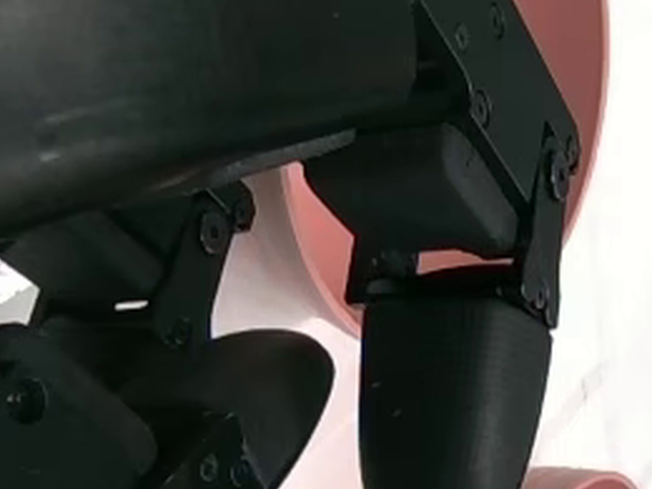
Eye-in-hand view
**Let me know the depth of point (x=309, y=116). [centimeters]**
~8.5 centimetres

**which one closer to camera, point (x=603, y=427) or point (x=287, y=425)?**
Point (x=287, y=425)

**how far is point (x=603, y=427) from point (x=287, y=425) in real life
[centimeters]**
~35.6 centimetres

